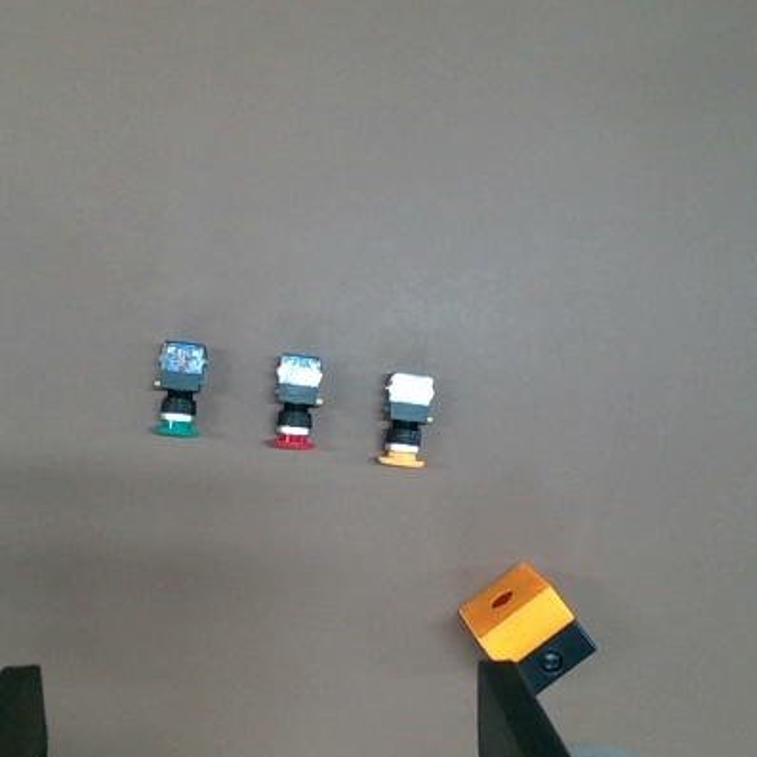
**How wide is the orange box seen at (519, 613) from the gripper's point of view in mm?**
70 millimetres

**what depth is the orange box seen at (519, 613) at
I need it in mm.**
573 millimetres

